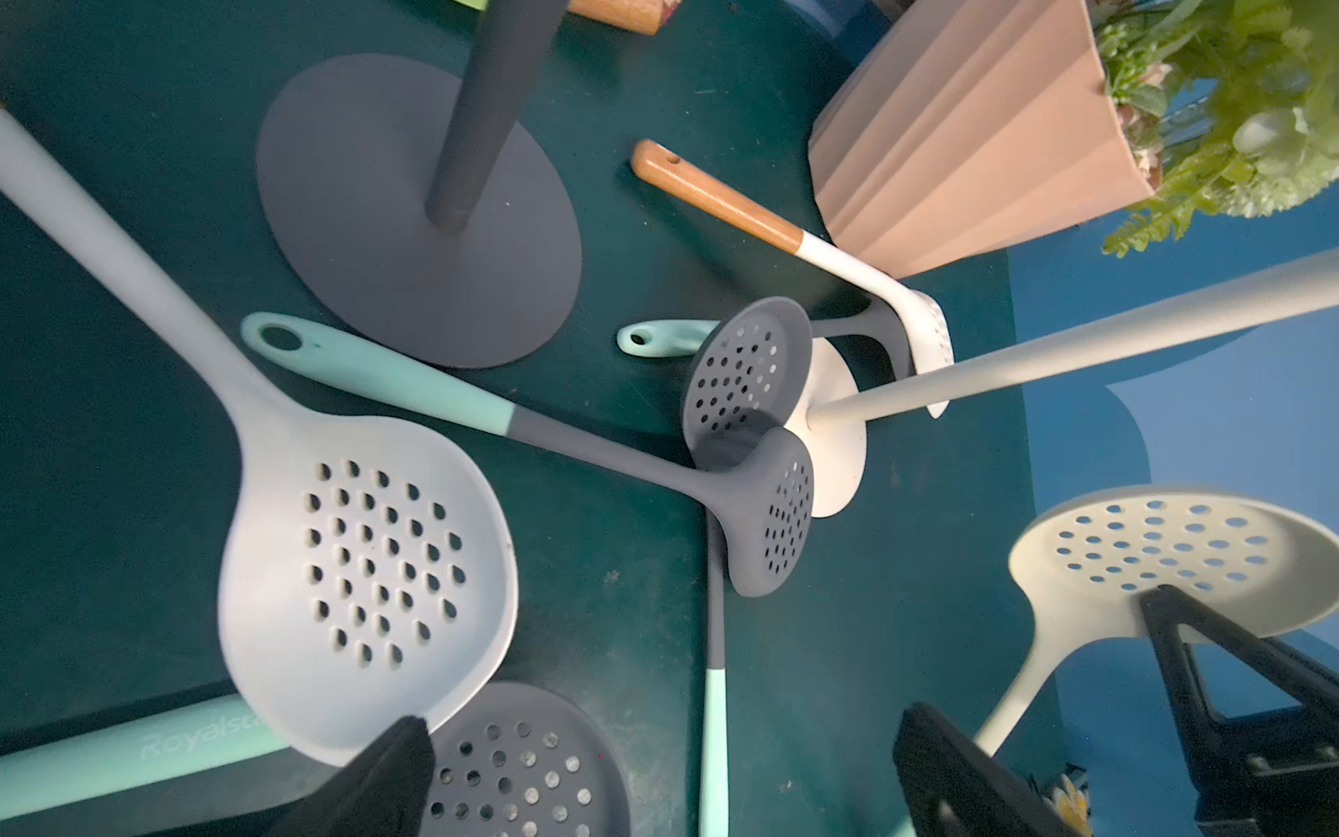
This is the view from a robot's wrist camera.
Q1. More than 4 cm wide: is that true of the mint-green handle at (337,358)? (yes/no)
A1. No.

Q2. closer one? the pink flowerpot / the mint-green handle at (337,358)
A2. Looks like the mint-green handle.

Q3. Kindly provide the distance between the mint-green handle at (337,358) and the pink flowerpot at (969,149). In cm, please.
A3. Close to 37.1 cm.

